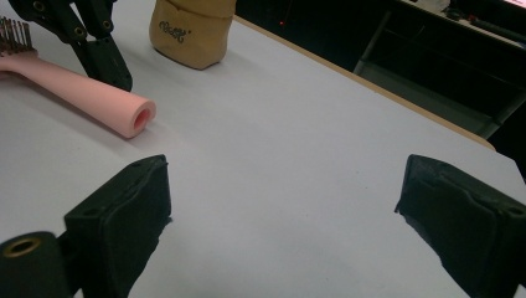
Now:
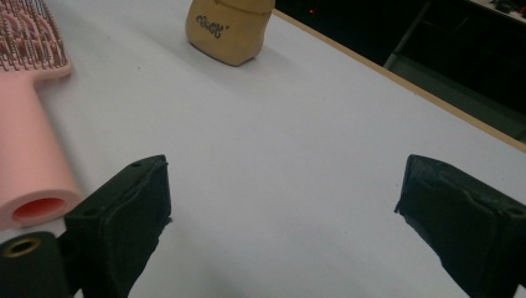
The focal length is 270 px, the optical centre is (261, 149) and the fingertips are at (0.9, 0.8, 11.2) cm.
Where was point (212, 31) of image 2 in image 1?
[175, 36]
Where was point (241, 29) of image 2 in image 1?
[203, 33]
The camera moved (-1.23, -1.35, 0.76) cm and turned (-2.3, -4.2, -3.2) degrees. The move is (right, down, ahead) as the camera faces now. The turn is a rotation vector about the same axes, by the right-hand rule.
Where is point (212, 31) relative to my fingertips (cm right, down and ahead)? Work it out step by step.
Match in image 1: (175, 36)
Lens distortion: small, but the parallax is too slight for a reliable depth
Depth by eye ≈ 26.5 cm
Right of the camera = (x − centre x) × depth / focal length = (212 − 261) × 26.5 / 270 = -4.8 cm
Down from the camera = (y − centre y) × depth / focal length = (31 − 149) × 26.5 / 270 = -11.6 cm
From the fingertips = (right, down, depth) − fingertips = (-4.8, -11.6, 26.5) − (0.9, 0.8, 11.2) = (-5.7, -12.4, 15.3) cm
Is that point where the fingertips would close? no
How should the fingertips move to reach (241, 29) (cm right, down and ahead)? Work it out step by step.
Match in image 1: (203, 33)
Lens distortion: small
Corrected for the turn = (203, 33) rotated by (2.3, 4.2, 3.2) degrees = (229, 19)
Parallax in x = 229 − 241 = -12 px
Pixels from centre = 229 − 261 = -32 px
Depth = (focal length × move right − pixels from centre × move ahead) / parallax = (270 × (-1.23) − (-32) × 0.76) / (-12) = (-332.1 − (-24.32)) / (-12) = -307.78 / (-12) = 25.6 cm
Right of the camera ≈ -2.0 cm
Down from the camera ≈ -11.6 cm
From the fingertips = (right, down, depth) − fingertips = (-2.0, -11.6, 25.6) − (0.9, 0.8, 11.2) = (-2.9, -12.4, 14.4) cm
Is that point where the fingertips would close? no
